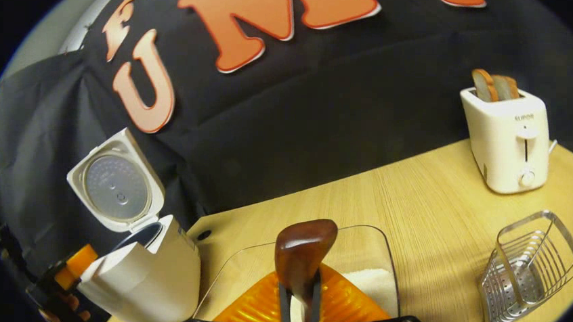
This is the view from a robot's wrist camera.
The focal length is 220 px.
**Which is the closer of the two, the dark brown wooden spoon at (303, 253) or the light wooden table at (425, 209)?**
the dark brown wooden spoon

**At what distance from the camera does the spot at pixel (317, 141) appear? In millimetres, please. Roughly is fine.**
515 millimeters

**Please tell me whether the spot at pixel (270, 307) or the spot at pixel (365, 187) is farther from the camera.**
the spot at pixel (365, 187)

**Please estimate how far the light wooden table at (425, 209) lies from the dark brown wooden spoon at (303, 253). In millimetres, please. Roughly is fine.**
346 millimeters

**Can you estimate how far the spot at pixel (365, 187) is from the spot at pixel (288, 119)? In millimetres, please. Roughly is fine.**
255 millimeters

